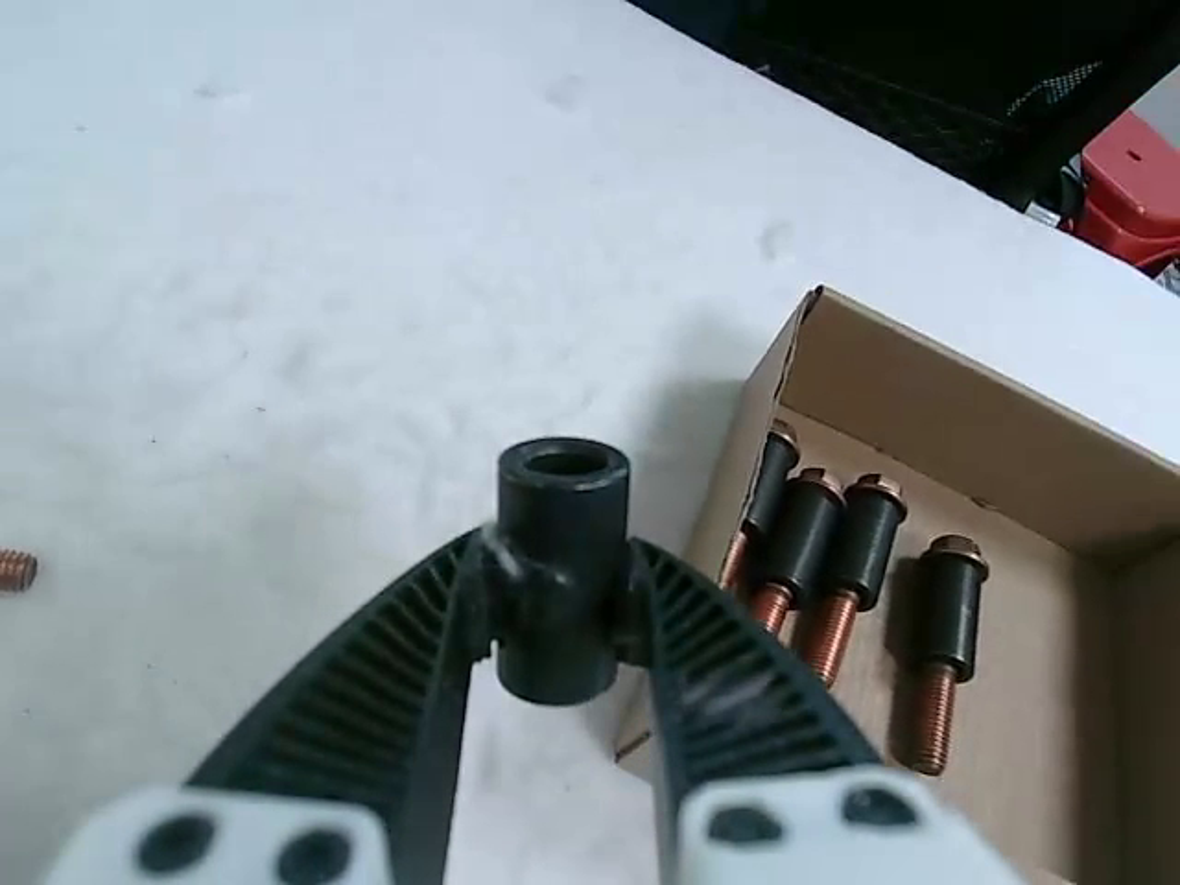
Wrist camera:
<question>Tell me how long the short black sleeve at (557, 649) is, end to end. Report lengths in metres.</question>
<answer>The estimate for the length of the short black sleeve at (557, 649) is 0.043 meters.</answer>
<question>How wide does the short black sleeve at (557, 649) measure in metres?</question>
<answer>The short black sleeve at (557, 649) is roughly 0.022 meters across.</answer>
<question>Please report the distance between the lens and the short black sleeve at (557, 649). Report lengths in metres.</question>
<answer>In camera coordinates, the short black sleeve at (557, 649) has a depth of 0.128 meters.</answer>
